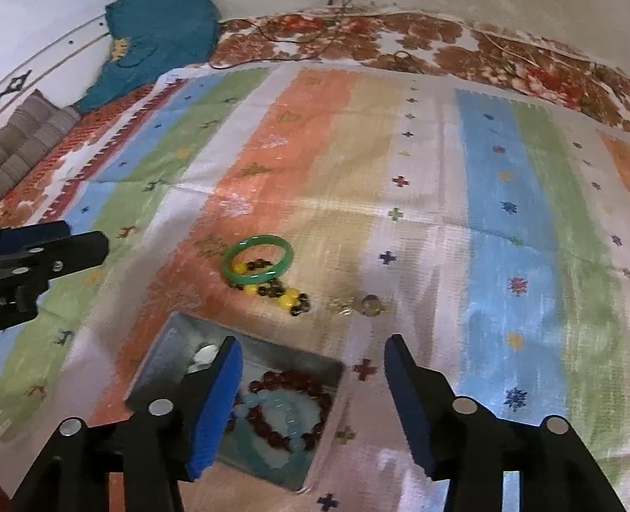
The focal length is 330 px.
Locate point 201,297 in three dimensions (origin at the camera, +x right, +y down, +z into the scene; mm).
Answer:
(-115, 41, 313)

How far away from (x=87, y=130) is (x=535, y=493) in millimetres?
911

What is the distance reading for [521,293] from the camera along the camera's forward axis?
280 mm

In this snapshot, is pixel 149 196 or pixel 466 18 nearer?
pixel 149 196

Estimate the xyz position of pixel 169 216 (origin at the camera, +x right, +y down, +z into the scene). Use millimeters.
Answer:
(-185, -51, 387)

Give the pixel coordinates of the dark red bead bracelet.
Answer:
(290, 410)

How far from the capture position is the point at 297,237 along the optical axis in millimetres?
350

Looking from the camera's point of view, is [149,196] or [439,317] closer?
[439,317]

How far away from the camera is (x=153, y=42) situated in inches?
27.93

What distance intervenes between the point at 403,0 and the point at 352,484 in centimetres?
104.3

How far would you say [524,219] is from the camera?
33.4 cm

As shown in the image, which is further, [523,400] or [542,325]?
[542,325]

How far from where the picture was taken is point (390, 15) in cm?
70.9

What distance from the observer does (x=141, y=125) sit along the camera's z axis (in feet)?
1.870

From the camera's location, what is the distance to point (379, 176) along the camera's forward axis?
1.281 feet

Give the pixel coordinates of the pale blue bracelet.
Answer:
[267,442]

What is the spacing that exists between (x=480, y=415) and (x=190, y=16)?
1.146 meters

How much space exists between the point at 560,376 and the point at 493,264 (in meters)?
0.135

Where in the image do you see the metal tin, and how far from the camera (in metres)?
(160, 344), 0.222 metres

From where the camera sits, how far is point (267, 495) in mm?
195
